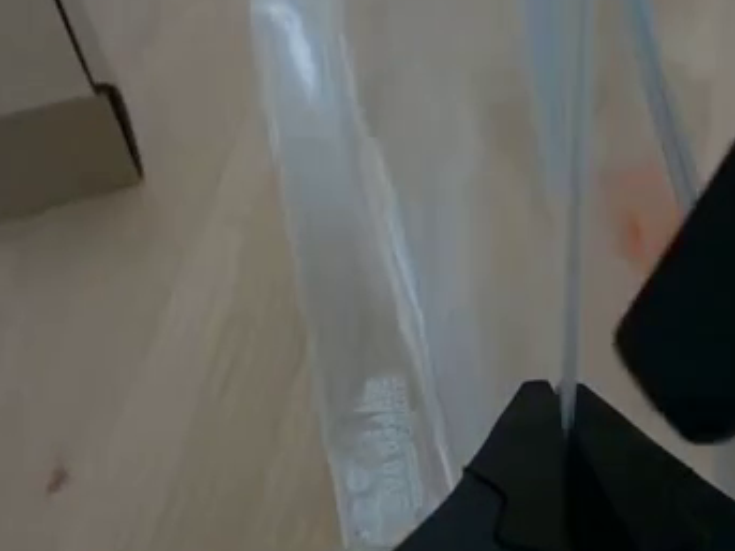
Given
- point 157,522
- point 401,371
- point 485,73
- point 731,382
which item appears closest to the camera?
point 731,382

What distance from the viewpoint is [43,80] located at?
185 mm

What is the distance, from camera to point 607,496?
0.216 feet

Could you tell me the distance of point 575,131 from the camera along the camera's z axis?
0.857ft

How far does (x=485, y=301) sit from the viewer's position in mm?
236

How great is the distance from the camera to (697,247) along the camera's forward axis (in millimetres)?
66

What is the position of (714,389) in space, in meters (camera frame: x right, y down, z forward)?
(0.033, 0.011, 0.061)

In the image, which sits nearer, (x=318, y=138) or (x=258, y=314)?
(x=258, y=314)

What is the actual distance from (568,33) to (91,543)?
247 mm

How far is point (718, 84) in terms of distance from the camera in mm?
282

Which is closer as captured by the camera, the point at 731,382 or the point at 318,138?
the point at 731,382

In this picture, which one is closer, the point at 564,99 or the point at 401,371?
the point at 401,371

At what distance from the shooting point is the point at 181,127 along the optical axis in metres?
0.243

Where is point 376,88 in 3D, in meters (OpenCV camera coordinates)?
(0.004, -0.068, 0.257)

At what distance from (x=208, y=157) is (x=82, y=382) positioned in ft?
0.262

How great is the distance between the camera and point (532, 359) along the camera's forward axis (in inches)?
9.09

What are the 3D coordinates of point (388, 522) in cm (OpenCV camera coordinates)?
(0.7, 7.3, 20.7)

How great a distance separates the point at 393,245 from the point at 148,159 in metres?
0.082

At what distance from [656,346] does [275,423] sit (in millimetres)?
161

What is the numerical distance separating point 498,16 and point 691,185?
0.340ft

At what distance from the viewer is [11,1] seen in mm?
191

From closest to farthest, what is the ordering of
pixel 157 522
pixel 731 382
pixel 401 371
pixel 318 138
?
pixel 731 382, pixel 157 522, pixel 401 371, pixel 318 138

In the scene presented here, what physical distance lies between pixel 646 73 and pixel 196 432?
0.222m
